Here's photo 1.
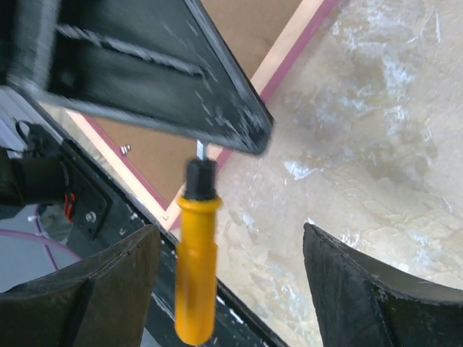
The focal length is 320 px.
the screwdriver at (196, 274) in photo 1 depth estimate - 13.2 centimetres.
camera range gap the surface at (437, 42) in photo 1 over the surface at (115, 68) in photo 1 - 10.5 centimetres.
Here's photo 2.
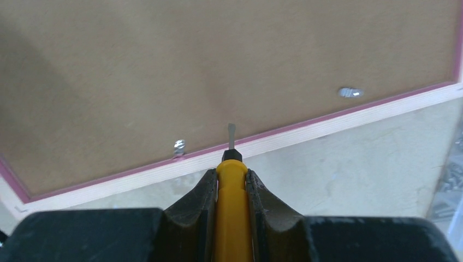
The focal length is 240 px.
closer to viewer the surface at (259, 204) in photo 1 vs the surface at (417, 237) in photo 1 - The surface at (417, 237) in photo 1.
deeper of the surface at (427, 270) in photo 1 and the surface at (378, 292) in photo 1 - The surface at (427, 270) in photo 1.
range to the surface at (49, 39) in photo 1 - 9.5 centimetres.
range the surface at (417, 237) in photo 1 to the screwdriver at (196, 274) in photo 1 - 17.8 centimetres.
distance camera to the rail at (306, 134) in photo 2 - 23.3 centimetres.
